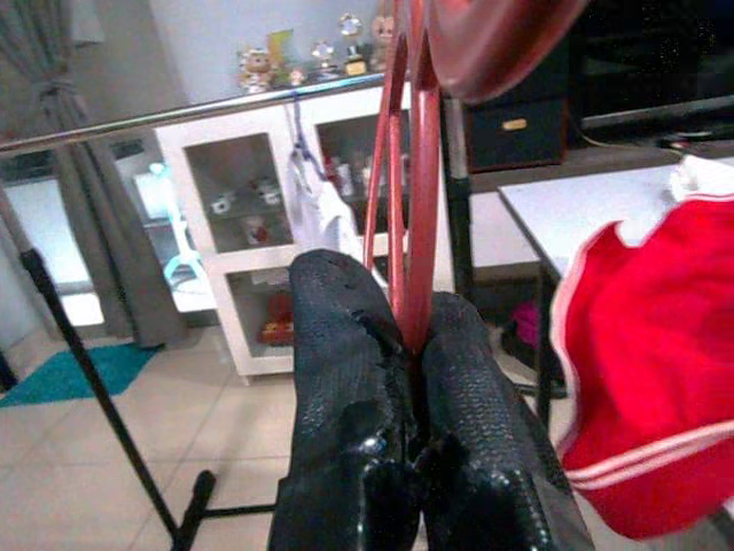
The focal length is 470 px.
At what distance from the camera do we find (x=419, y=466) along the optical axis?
0.194ft

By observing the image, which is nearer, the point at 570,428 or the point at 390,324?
the point at 390,324

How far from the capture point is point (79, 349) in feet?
2.58

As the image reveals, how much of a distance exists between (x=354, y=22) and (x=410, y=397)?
4.350ft

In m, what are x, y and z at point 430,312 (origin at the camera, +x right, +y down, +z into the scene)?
(0.011, 0.007, 0.080)

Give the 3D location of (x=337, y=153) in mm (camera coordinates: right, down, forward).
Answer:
(-71, -300, 1147)

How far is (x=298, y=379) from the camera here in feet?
0.22

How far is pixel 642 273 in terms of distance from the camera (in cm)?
32.4

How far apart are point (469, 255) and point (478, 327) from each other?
0.62 meters

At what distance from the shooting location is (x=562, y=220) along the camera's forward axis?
519mm

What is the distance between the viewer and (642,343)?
0.850 feet

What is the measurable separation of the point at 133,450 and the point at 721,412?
92.8cm

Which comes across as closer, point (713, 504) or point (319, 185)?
point (713, 504)

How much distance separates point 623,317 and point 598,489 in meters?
0.11

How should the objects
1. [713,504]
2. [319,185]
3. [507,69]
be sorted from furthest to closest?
[319,185]
[713,504]
[507,69]

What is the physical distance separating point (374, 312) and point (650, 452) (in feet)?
0.65

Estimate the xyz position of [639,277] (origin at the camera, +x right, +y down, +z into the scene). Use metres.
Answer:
(0.191, 0.002, 0.321)

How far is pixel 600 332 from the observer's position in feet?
0.91

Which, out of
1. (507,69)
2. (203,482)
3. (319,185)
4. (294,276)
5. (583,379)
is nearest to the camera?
(507,69)

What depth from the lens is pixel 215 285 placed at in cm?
125.8

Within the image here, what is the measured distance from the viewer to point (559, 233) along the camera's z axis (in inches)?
19.27

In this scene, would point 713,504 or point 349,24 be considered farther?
point 349,24

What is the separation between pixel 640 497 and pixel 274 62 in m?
1.34
